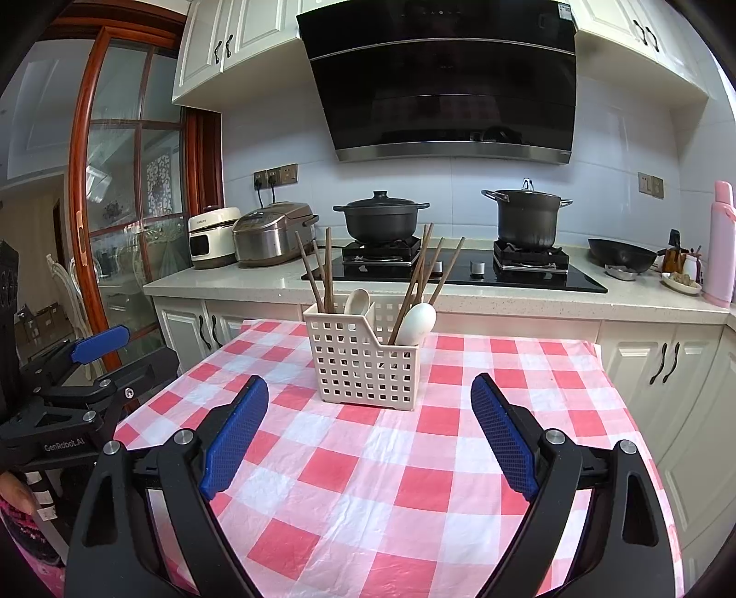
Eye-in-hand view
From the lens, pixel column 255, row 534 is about 20 cm away.
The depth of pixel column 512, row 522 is 19 cm.
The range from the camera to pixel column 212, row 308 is 82 cm.
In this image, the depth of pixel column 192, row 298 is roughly 83 cm.
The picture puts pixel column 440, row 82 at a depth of 70 cm.
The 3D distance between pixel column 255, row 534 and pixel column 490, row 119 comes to 116 cm.
